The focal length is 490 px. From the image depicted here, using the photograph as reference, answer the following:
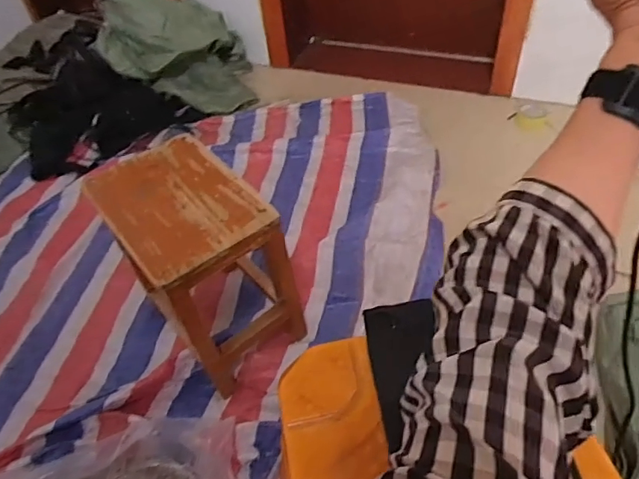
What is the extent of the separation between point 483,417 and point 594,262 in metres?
0.146

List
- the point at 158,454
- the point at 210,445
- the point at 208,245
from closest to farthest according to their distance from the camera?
1. the point at 208,245
2. the point at 210,445
3. the point at 158,454

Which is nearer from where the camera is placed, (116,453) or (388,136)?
(116,453)

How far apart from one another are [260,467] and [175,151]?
643 mm

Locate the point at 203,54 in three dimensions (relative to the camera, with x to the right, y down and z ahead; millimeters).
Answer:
(-445, -713, 1896)

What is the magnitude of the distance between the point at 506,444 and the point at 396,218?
121.3 cm

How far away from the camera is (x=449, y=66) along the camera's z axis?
2.398 m

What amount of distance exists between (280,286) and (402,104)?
1061mm

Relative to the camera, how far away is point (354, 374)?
51.5 cm

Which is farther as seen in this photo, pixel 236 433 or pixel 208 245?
pixel 236 433

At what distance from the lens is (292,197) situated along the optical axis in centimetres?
152.7

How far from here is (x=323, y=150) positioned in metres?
1.669

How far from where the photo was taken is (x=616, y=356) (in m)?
1.011

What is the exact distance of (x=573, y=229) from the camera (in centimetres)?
29.9

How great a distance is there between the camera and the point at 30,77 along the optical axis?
234.1cm

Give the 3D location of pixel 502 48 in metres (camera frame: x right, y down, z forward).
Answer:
(0.636, -0.664, 1.676)

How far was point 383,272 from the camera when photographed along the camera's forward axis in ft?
4.147

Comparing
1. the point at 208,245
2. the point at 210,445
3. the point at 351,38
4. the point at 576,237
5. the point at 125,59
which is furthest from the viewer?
the point at 351,38

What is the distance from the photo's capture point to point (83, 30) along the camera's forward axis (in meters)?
2.103

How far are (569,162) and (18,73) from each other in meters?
2.513

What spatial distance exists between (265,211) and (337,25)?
5.461 ft

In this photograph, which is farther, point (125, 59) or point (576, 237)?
point (125, 59)

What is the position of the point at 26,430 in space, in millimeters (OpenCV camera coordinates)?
(-687, 450, 1174)
